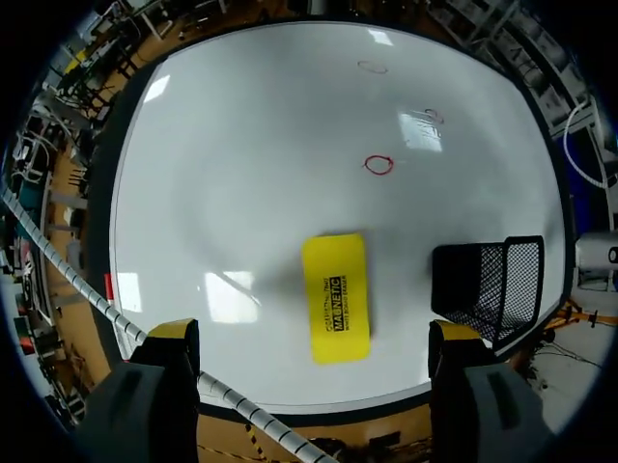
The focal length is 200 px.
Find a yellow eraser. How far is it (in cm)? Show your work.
Location: (333, 259)
Opposite edges: (308, 301), (366, 296)
Size in pixels = √((366 - 308)² + (301 - 296)²) = 58 px
Actual size ≈ 4.6 cm
Depth = focal length × actual size / size in pixels = 200 × 4.6 / 58 = 15.9 cm
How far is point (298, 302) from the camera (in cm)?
17.8
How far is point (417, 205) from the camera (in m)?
0.185
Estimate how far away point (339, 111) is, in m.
0.192
